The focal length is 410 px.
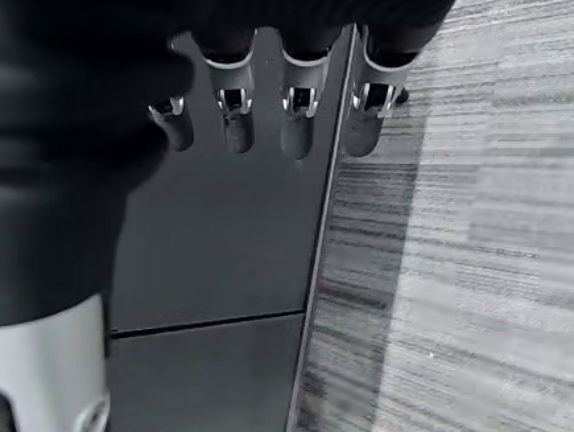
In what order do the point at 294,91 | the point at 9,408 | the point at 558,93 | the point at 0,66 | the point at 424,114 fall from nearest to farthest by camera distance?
the point at 0,66, the point at 9,408, the point at 294,91, the point at 558,93, the point at 424,114

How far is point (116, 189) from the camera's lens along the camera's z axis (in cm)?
6.0

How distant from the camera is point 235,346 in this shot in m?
0.366

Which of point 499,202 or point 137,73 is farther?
point 499,202

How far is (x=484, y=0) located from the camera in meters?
0.622

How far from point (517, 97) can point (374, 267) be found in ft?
0.984

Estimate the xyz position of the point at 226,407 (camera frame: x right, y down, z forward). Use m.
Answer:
(-0.055, 0.172, 0.363)

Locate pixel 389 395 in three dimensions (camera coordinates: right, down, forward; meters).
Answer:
(0.155, 0.272, 0.627)

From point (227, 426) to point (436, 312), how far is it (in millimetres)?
360

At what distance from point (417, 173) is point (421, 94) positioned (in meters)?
0.120

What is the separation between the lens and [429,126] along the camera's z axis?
2.117ft

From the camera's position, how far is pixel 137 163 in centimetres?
6.2

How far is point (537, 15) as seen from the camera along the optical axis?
0.582 m

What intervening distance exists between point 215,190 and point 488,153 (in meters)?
0.424

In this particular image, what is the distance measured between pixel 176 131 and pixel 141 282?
6.58 inches

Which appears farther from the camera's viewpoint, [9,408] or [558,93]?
[558,93]

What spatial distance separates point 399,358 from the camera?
626 mm

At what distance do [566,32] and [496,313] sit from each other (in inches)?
14.26

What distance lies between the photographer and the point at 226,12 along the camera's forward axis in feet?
0.246

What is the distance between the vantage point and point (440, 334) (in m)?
0.597

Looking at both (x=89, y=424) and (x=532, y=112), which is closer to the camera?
(x=89, y=424)

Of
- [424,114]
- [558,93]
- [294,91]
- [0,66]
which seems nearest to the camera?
[0,66]

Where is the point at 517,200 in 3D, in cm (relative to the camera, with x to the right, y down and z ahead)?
(29.7, -1.9, 56.4)
